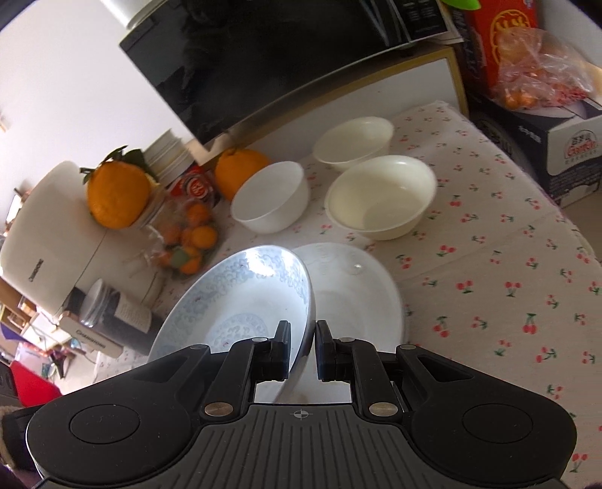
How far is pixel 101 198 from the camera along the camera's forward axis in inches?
10.88

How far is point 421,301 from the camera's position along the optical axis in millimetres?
209

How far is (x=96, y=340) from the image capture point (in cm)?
30.7

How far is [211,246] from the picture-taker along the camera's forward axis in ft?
1.274

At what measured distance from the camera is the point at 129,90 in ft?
1.118

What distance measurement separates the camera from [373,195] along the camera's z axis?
29.4cm

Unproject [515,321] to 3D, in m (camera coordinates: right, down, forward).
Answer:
(0.156, 0.045, 0.157)

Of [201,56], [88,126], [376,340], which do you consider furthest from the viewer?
[88,126]

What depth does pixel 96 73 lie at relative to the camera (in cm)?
29.9

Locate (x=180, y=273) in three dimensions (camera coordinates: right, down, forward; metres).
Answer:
(-0.184, 0.021, 0.397)

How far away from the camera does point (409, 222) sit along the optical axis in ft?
0.713

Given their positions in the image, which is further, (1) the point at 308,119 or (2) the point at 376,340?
(1) the point at 308,119

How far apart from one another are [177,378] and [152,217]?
1.073 feet

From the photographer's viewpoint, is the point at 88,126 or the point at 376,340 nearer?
the point at 376,340

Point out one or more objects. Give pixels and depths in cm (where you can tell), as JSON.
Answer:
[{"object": "white bowl", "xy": [272, 196], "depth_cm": 37.4}, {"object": "white plate", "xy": [358, 296], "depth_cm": 22.0}, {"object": "blue-patterned deep plate", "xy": [245, 296], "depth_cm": 19.3}, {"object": "cream appliance", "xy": [49, 240]}]

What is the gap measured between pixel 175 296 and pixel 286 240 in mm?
191

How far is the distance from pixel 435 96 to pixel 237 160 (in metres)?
0.344

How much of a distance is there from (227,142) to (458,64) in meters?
0.579
